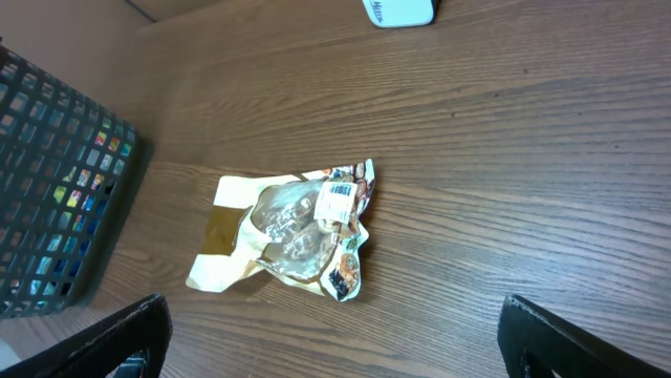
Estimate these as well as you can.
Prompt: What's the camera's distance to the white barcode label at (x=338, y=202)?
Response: 36.2 centimeters

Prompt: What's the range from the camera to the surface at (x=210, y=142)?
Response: 57.4 centimeters

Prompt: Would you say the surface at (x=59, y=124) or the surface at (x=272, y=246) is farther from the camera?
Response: the surface at (x=59, y=124)

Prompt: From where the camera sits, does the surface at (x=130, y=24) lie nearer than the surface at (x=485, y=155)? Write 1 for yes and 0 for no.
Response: 0

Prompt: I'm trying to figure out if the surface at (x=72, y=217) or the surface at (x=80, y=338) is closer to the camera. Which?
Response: the surface at (x=80, y=338)

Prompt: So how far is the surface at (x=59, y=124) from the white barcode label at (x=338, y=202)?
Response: 46.5 centimeters

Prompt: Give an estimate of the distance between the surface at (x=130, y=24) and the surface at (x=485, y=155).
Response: 105.6 centimeters

